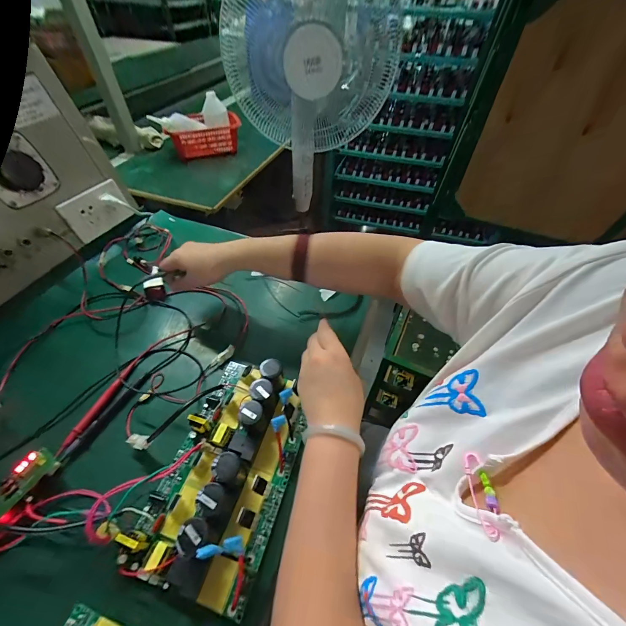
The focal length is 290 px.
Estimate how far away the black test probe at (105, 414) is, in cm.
38.8
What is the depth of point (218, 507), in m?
0.312
